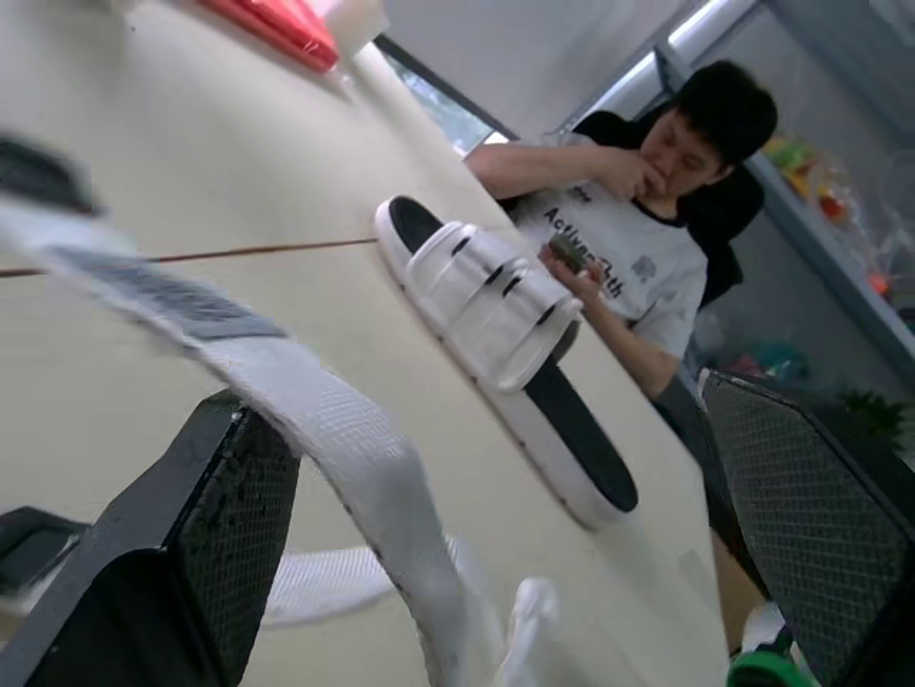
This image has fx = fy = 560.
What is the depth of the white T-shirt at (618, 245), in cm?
109.3
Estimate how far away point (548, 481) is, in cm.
35.2
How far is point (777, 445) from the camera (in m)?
0.079
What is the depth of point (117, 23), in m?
0.297
